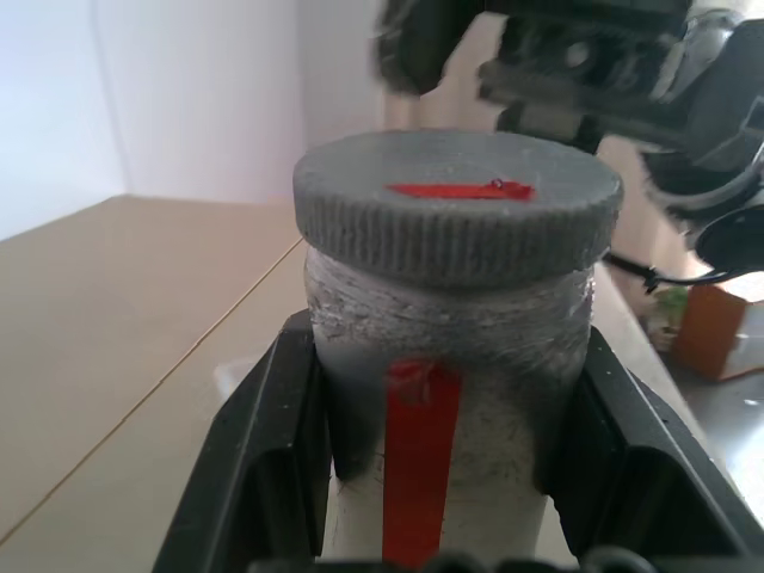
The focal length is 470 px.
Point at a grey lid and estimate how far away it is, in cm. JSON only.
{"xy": [383, 232], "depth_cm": 5.4}
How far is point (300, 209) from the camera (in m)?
0.06
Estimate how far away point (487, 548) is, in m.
0.08
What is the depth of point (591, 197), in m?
0.06
